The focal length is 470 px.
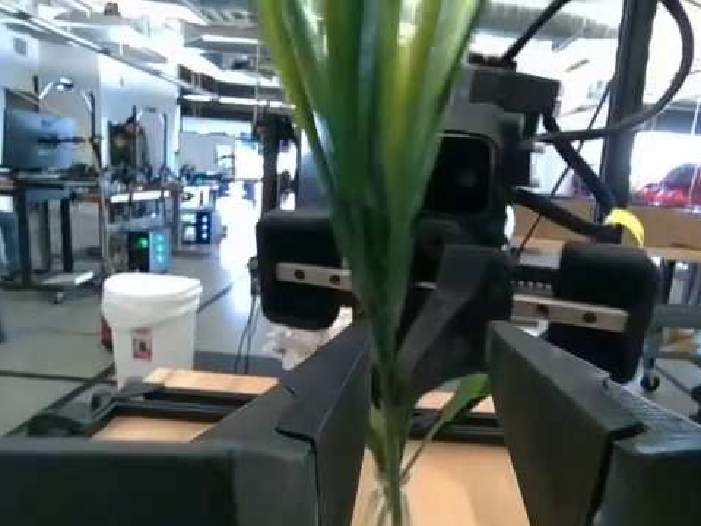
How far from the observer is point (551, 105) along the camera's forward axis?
0.835 ft

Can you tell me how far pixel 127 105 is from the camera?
501.8 cm

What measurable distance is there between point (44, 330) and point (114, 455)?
4014 millimetres

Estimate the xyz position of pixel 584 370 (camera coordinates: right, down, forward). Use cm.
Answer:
(3.9, 1.8, 7.5)

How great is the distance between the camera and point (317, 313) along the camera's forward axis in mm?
252

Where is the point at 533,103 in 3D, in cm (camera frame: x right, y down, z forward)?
(10.0, -8.8, 25.1)

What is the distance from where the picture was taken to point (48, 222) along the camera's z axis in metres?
4.289

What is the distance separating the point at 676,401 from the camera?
8.469 ft

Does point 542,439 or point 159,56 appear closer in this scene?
point 542,439

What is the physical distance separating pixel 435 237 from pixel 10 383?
3.156 m

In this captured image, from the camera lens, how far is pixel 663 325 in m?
2.274

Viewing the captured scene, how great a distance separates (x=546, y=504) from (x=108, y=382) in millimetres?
3070

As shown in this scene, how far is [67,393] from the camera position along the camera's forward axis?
260.3cm

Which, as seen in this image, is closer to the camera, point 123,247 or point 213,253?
point 123,247

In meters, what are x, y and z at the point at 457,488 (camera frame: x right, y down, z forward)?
(0.145, 0.305, 0.623)

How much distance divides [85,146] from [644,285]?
4.827m

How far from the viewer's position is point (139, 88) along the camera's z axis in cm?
501.6

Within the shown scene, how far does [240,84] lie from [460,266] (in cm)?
538.0

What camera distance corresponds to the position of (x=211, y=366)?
289.1 cm

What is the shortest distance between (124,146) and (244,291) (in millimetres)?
1807

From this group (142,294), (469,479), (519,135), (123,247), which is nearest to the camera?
(519,135)

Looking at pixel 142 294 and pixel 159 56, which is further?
pixel 159 56

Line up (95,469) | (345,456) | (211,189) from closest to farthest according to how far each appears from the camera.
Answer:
(95,469) < (345,456) < (211,189)
